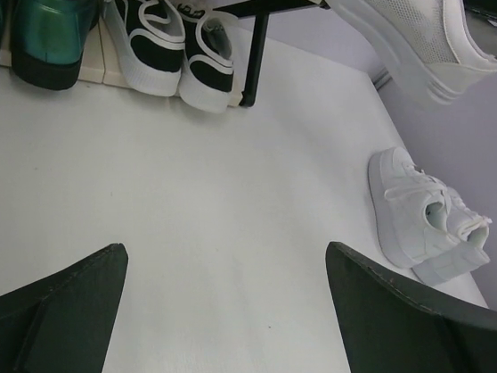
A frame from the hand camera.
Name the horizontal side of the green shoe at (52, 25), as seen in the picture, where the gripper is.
right

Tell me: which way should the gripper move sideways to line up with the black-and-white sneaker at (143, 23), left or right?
left

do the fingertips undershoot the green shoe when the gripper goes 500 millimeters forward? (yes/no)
no

